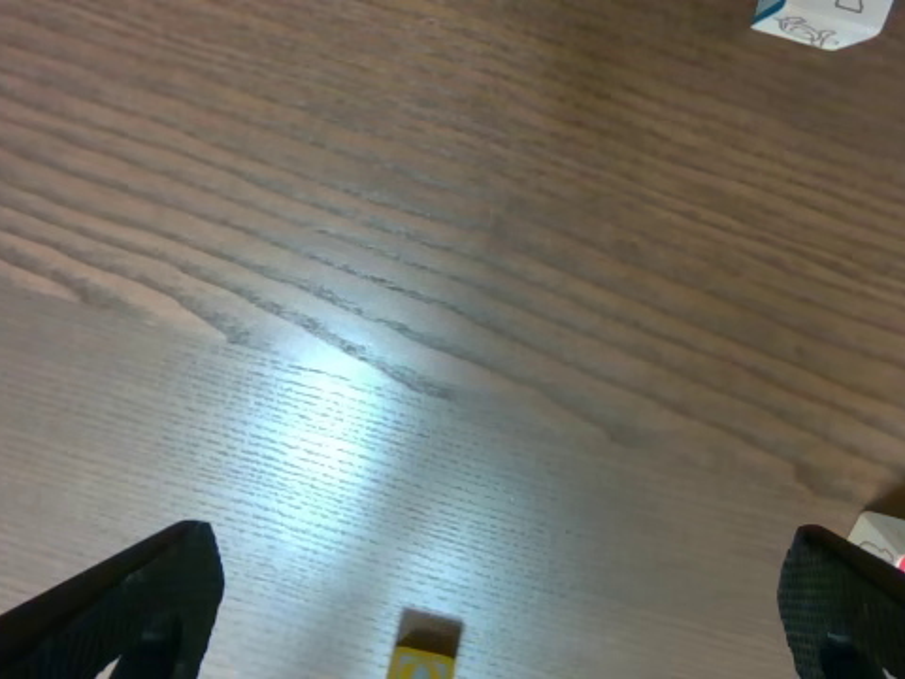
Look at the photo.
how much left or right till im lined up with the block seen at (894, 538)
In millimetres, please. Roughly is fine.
right 161
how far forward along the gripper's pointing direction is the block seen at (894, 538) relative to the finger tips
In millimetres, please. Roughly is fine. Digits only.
113
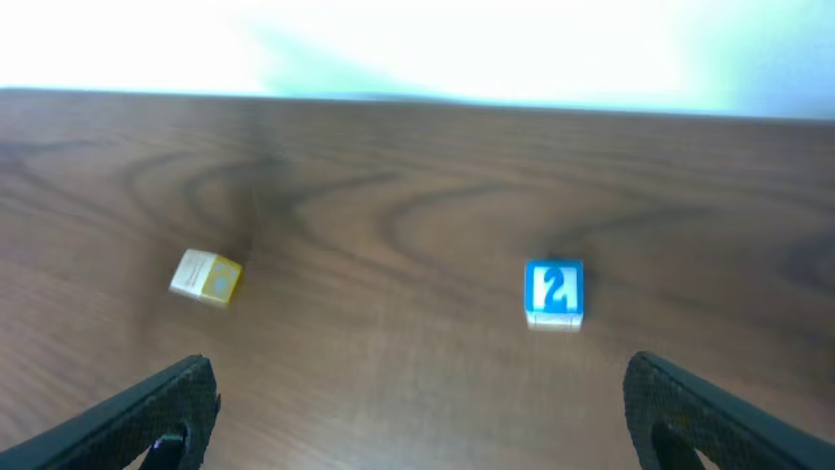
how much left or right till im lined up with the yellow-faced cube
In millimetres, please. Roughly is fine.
left 149
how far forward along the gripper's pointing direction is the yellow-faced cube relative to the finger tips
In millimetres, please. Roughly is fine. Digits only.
189
